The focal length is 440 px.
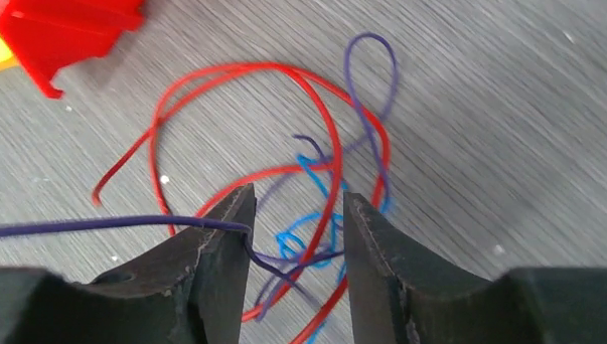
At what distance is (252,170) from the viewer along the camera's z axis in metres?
0.225

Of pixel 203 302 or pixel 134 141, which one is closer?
pixel 203 302

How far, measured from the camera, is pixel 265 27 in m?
0.213

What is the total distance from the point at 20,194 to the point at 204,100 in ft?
0.508

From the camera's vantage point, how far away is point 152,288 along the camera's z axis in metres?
0.066

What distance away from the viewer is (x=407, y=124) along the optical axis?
19.5cm

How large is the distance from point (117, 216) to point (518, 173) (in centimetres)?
21.5

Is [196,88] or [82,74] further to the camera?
[82,74]

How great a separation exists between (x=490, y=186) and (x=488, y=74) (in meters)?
0.047

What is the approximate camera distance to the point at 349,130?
0.670 ft

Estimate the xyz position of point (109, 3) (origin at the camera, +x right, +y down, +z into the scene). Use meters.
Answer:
(-0.097, -0.084, 0.213)

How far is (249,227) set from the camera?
13.7 centimetres

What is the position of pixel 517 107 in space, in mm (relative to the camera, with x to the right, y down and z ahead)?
(89, -27, 178)

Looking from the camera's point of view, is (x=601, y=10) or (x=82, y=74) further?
(x=82, y=74)

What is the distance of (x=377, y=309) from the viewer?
0.267 feet

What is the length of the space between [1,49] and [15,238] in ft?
0.408

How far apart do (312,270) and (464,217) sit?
0.077 metres

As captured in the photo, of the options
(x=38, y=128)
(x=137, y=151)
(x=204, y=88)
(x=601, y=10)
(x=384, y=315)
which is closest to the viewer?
(x=384, y=315)

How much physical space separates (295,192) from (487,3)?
0.121 metres

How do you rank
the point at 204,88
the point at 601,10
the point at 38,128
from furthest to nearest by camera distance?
1. the point at 38,128
2. the point at 204,88
3. the point at 601,10

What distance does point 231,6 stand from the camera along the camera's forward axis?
0.219 meters

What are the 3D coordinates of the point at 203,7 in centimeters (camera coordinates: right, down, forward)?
(-5.2, -8.6, 22.4)

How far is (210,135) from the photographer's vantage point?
23.1 centimetres
